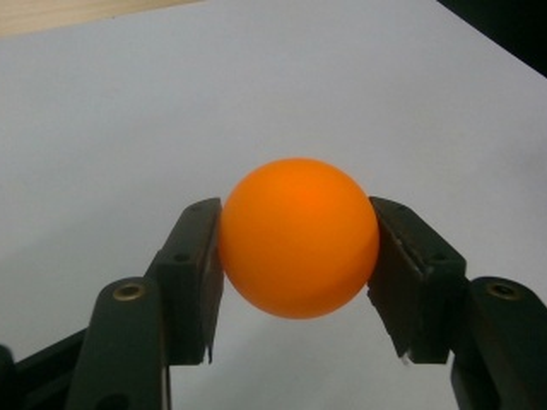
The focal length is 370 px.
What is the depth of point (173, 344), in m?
0.07
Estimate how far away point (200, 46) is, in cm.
31.5
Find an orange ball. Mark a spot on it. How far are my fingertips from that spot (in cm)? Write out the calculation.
Where the fingertips would meet: at (290, 229), depth ≈ 11.4 cm
Orange ball: at (299, 226), depth ≈ 7.0 cm
Forward = object depth − fingertip depth = 7.0 − 11.4 = -4.4 cm
Right of the fingertips ≈ -0.2 cm
Down from the fingertips ≈ -0.3 cm
Distance = √(forward² + right² + down²) = √((-4.4)² + (-0.2)² + (-0.3)²) = 4.4 cm
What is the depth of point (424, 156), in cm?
30.4
